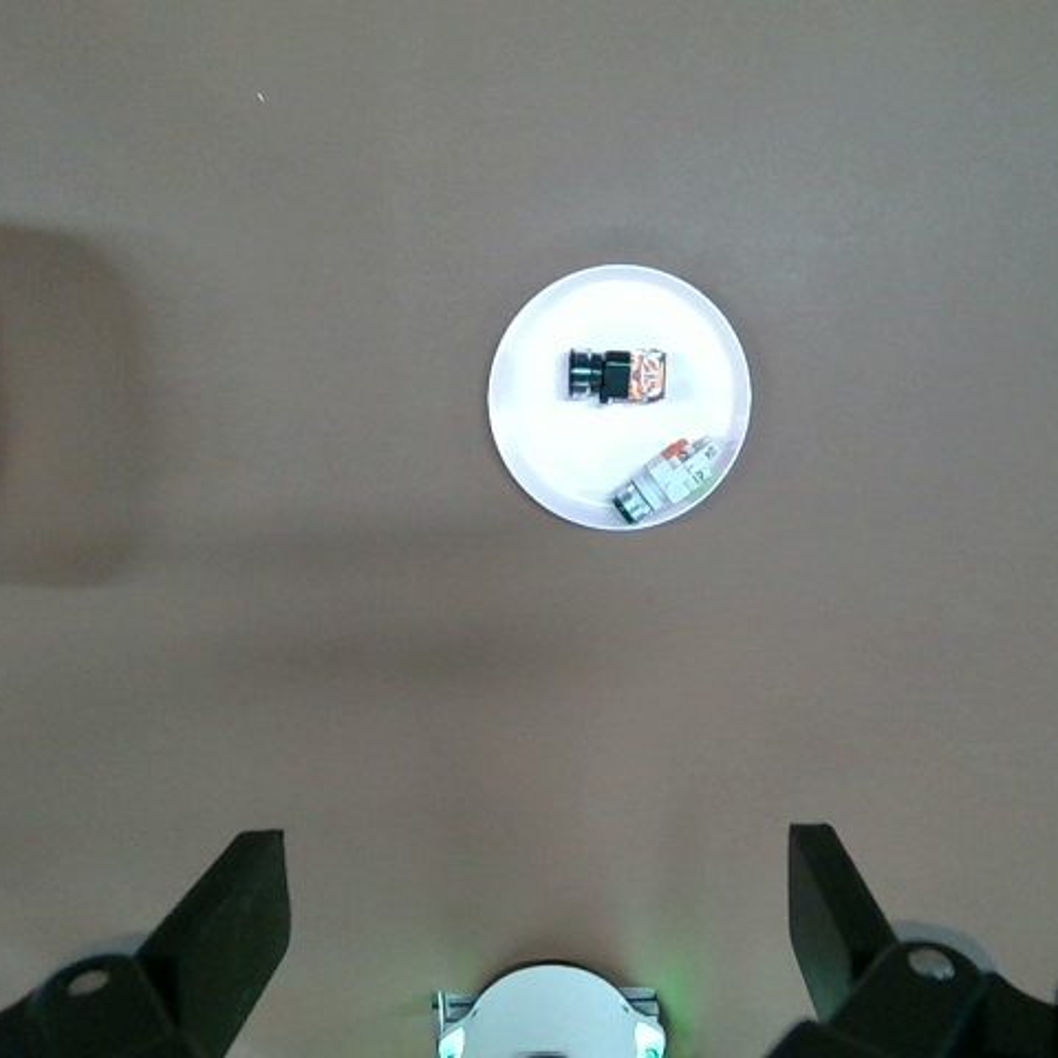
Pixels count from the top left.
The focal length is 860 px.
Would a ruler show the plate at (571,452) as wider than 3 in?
yes

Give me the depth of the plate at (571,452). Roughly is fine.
62 cm

